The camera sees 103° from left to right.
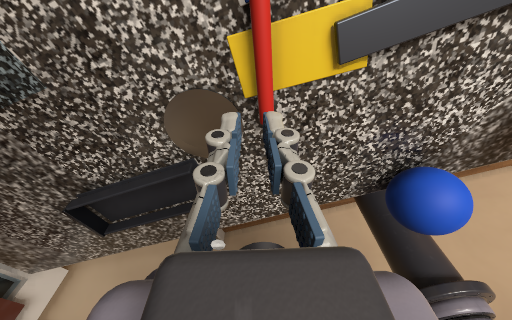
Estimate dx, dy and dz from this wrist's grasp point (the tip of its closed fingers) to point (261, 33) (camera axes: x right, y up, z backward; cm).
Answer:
(0.7, 9.9, -4.4)

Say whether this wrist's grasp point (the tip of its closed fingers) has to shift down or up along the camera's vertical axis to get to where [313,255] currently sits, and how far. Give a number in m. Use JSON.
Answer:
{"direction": "down", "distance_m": 0.028}

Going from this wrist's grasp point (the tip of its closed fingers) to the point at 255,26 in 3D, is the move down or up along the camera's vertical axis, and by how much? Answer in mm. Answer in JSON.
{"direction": "up", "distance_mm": 104}

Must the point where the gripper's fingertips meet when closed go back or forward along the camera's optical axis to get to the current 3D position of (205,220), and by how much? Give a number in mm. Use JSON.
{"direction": "back", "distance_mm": 63}

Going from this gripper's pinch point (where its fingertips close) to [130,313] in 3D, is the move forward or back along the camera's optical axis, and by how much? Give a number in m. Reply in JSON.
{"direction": "back", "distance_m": 0.098}

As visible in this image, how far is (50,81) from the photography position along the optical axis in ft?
0.736

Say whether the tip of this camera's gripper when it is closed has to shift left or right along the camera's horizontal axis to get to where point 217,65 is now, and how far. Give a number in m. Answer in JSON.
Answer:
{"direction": "left", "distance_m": 0.039}

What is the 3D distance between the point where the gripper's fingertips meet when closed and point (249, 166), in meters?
0.176

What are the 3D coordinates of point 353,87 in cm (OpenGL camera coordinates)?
(11.5, 8.6, -24.1)

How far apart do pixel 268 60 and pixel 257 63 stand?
1.1 cm

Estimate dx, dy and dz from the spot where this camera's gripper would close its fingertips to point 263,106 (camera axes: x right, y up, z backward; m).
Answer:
(0.011, 0.046, -0.091)

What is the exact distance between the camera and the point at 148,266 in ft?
3.174

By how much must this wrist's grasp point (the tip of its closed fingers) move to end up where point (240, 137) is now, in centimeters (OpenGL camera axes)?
(-0.9, 0.1, -0.5)

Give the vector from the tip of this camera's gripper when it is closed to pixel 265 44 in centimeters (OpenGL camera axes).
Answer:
(1.1, 9.3, -5.1)

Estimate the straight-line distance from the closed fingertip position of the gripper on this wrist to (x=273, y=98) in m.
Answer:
0.111

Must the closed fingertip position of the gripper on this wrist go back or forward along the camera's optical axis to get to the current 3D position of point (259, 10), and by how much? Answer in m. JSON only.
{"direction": "forward", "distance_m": 0.034}

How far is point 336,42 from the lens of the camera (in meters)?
0.202

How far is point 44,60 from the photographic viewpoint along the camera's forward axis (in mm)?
211

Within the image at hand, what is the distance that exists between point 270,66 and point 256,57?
0.016m

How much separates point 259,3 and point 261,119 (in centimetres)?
11.1
